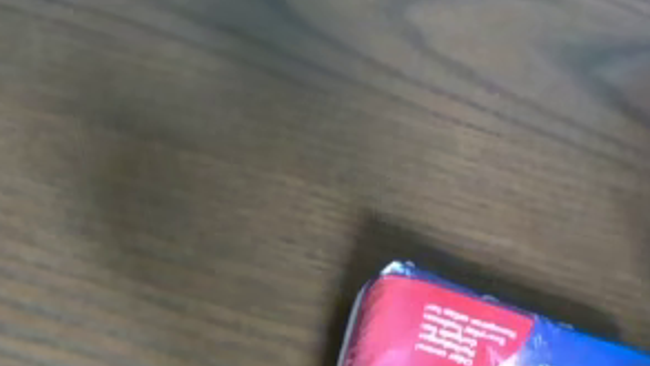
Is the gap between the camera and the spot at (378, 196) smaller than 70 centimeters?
Yes.
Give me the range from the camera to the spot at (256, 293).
Approx. 33.9 centimeters.
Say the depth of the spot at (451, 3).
Approx. 42.3 centimeters.
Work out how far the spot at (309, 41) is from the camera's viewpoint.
Approx. 39.0 centimeters.
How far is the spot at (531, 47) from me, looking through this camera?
Approx. 42.9 centimeters.
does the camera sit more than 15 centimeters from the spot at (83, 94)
Yes.
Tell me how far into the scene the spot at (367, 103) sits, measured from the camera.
Approx. 38.8 centimeters.
